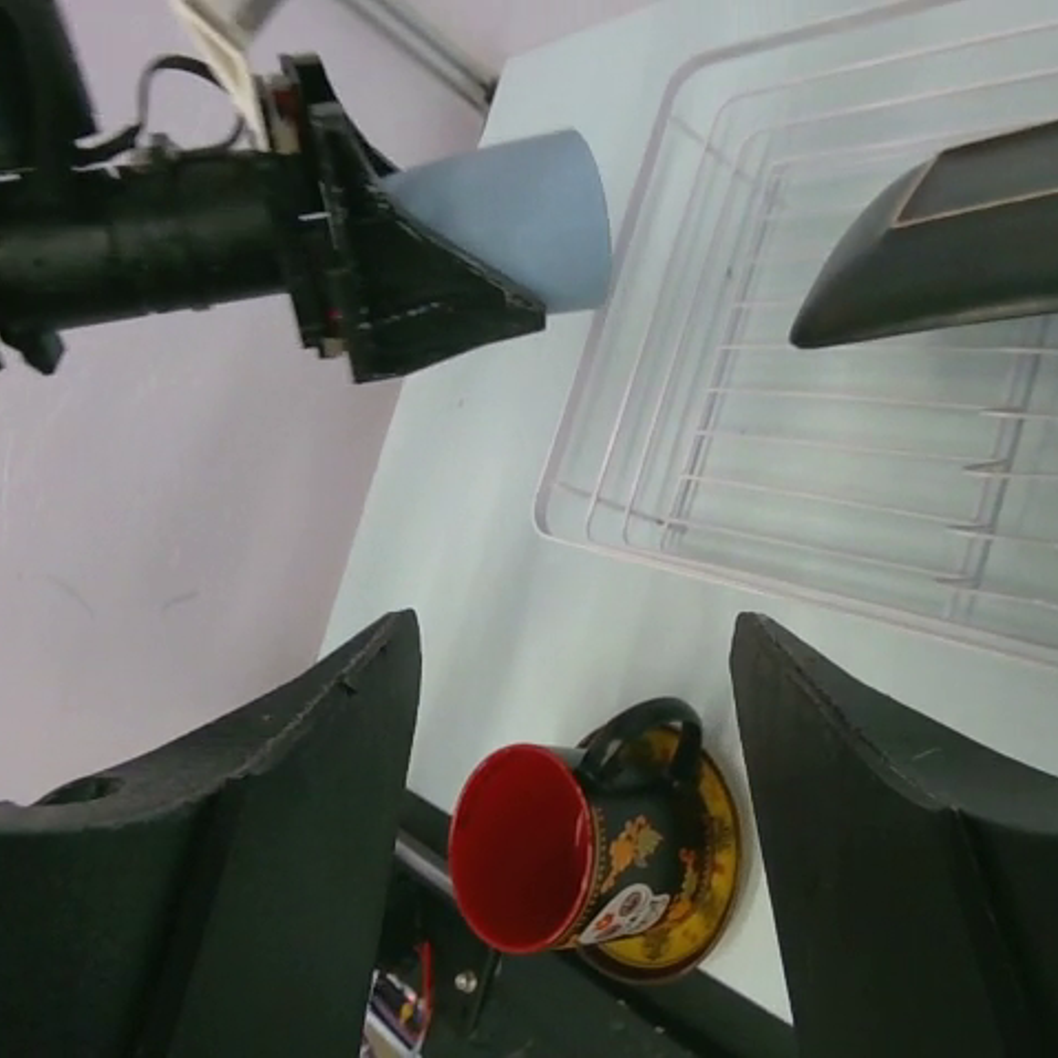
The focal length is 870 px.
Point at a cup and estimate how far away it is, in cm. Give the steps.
Position in the image: (535, 813)
Endpoints: (449, 863), (697, 805)
Size in pixels = √((697 − 449)² + (863 − 805)²) = 255 px
Actual size ≈ 14.2 cm
Distance = focal length × actual size / size in pixels = 870 × 14.2 / 255 = 48.4 cm
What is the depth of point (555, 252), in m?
0.361
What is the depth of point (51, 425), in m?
0.709
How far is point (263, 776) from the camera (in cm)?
8.0
